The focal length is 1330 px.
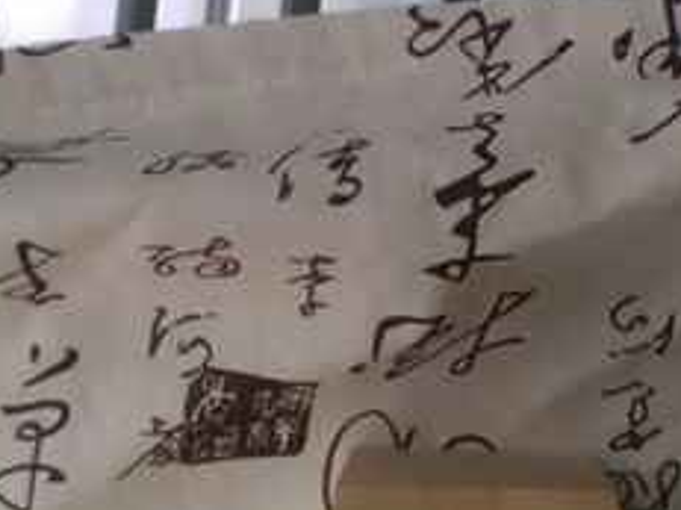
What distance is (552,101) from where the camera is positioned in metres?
0.291

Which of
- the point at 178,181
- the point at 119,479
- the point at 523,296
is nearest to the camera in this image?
the point at 178,181

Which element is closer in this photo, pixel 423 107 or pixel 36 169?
pixel 36 169

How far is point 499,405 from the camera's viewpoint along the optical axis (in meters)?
0.320

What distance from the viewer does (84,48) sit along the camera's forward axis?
1.088ft

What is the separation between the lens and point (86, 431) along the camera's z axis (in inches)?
12.54

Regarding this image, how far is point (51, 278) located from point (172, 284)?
25mm

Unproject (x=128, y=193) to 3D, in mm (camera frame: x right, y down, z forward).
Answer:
(-43, -13, 280)

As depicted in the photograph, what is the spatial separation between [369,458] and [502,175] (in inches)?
2.91

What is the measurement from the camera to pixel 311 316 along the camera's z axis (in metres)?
0.299

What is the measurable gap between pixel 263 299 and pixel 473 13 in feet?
0.288

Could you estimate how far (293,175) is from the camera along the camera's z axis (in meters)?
0.280

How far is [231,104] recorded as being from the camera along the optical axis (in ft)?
1.074

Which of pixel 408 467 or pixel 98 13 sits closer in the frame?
pixel 408 467

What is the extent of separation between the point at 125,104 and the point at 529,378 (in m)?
0.118

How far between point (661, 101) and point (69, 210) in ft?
0.422

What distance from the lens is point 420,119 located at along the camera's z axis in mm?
292

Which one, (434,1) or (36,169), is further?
(434,1)

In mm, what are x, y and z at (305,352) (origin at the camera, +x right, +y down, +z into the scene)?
(-8, 22, 303)

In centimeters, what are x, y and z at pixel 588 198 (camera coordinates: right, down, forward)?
(5.3, -1.2, 28.2)

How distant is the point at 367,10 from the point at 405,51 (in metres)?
0.014

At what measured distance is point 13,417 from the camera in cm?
32.2

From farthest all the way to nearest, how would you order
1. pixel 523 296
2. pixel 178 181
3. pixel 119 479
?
pixel 119 479 > pixel 523 296 > pixel 178 181
